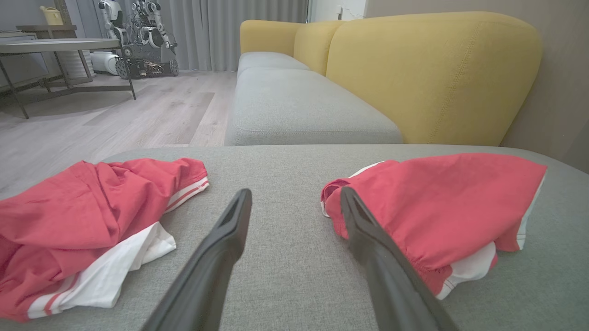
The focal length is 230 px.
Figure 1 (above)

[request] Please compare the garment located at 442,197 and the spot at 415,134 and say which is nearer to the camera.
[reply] The garment located at 442,197.
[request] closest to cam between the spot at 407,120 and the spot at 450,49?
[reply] The spot at 450,49.
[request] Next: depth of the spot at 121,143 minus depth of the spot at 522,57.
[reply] 63cm.
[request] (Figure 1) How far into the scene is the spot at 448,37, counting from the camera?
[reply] 61cm.
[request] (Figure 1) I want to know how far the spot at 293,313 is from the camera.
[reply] 19cm.
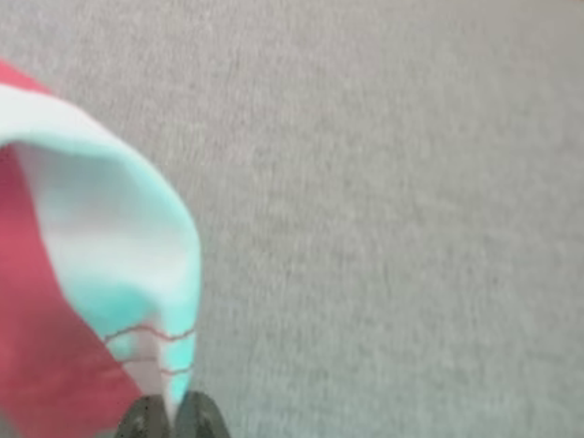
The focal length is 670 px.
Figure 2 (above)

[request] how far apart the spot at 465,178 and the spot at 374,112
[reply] 3cm.
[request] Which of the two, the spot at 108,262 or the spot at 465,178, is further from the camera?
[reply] The spot at 465,178.
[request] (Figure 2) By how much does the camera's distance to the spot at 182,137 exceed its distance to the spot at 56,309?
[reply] 9cm.
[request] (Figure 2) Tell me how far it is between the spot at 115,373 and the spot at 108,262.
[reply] 2cm.
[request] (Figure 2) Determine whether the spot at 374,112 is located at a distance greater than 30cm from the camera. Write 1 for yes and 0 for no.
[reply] 0
